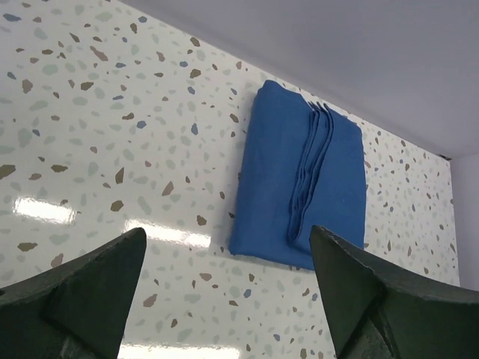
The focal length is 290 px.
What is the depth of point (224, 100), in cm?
54.7
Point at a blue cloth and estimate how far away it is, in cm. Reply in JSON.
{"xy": [303, 181], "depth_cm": 50.6}
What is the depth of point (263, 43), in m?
0.563
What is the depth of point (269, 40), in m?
0.552
